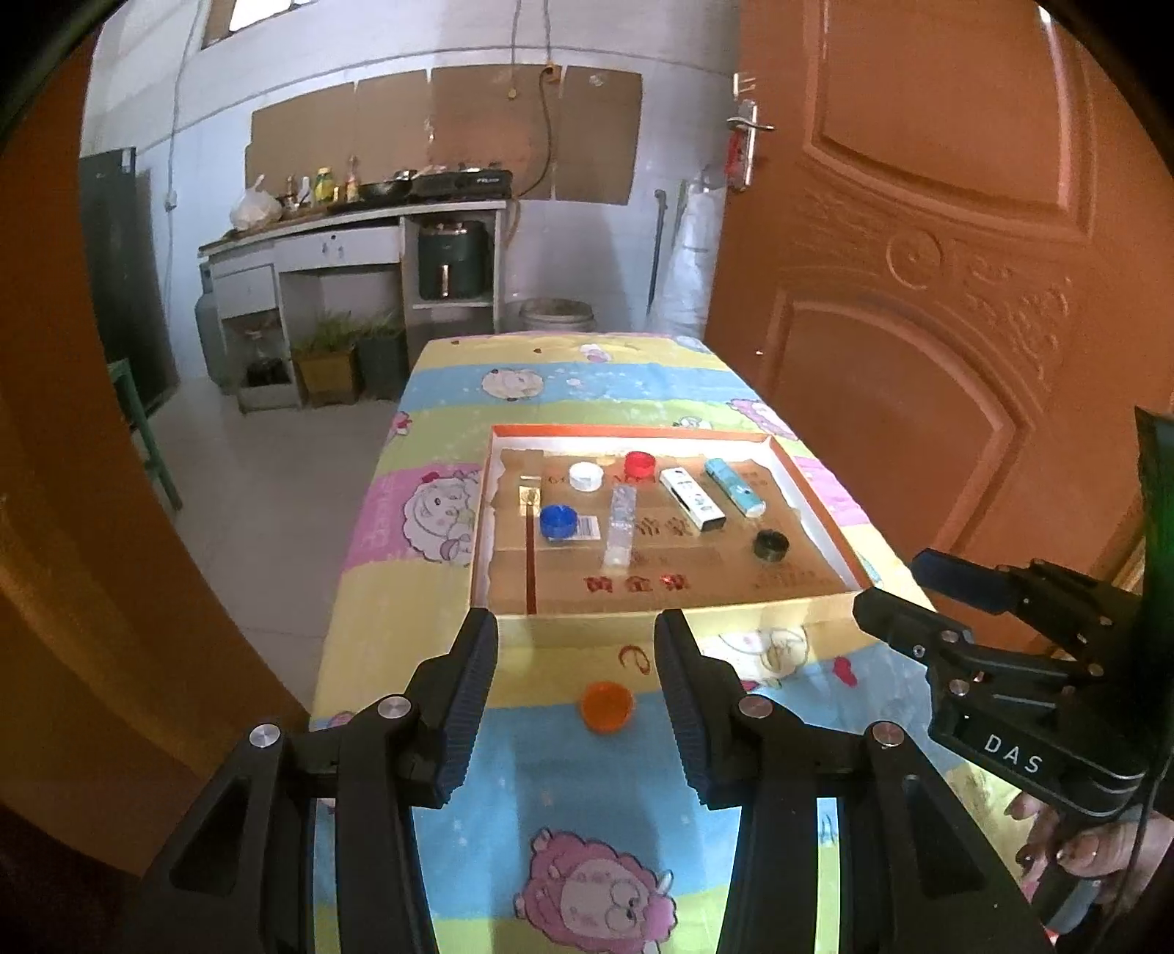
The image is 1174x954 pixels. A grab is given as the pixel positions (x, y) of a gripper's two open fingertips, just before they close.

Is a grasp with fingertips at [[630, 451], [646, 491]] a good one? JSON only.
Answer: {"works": false, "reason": "blocked"}

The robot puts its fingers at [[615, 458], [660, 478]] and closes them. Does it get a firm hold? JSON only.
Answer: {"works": false, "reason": "blocked"}

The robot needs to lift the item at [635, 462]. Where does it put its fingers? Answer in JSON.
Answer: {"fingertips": [[612, 472], [663, 467]]}

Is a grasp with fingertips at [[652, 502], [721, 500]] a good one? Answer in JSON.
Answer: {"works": true}

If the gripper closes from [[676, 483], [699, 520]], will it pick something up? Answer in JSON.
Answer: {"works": false, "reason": "too_narrow"}

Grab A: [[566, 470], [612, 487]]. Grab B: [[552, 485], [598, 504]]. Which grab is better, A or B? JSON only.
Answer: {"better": "A", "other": "slips"}

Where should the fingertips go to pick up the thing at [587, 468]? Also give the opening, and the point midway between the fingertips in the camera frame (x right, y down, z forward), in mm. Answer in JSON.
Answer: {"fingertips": [[557, 479], [615, 484]], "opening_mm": 54, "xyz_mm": [6, -18, 421]}

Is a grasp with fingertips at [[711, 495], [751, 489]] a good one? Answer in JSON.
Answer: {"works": true}

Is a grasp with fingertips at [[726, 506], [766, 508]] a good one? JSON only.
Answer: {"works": true}

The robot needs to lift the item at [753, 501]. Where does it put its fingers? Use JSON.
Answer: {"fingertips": [[715, 508], [765, 498]]}

